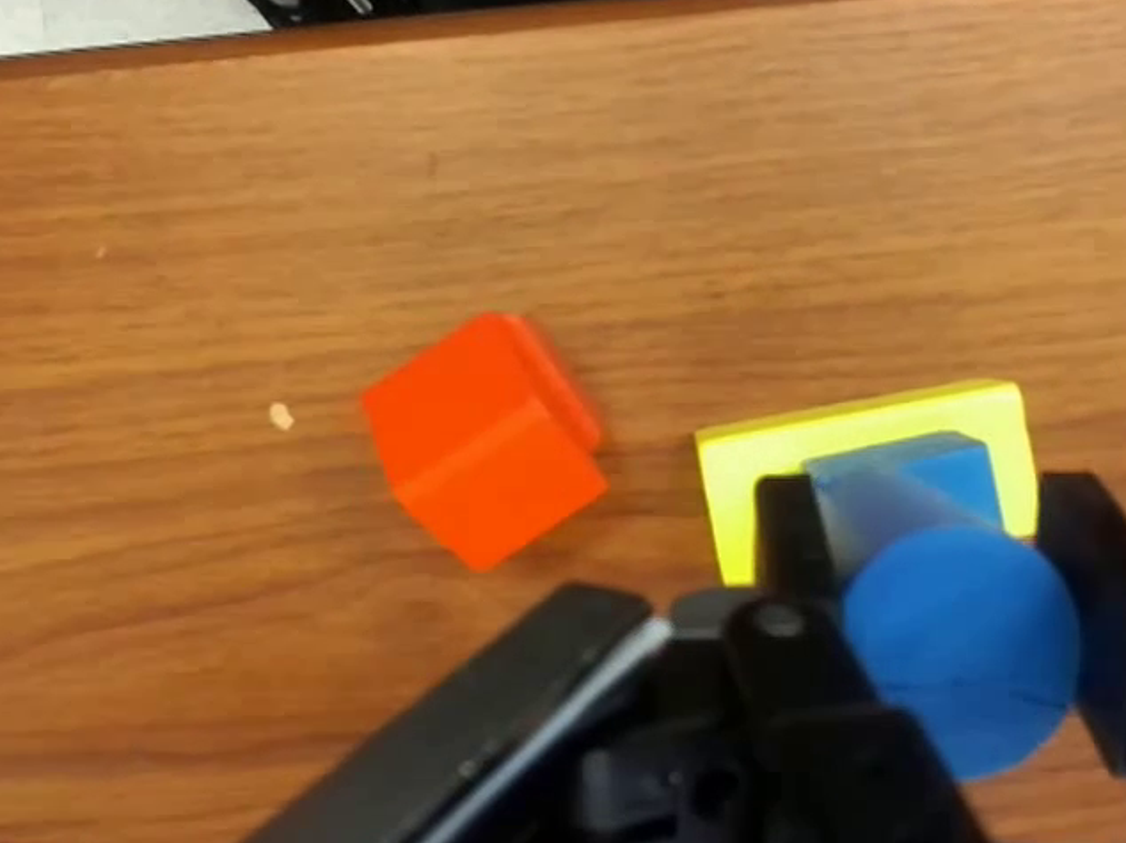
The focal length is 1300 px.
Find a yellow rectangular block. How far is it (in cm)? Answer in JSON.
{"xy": [768, 441], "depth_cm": 24.7}
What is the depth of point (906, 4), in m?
0.273
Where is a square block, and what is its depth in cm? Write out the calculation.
Pixel: (483, 423)
Edge pixels: (427, 351), (545, 531)
Span in the image = √((545 − 427)² + (531 − 351)²) = 215 px
Physical span ≈ 3.9 cm
Depth = focal length × physical span ÷ span in the image = 1300 × 3.9 ÷ 215 = 23.6 cm
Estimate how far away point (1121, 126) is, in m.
0.275
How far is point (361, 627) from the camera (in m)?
0.278
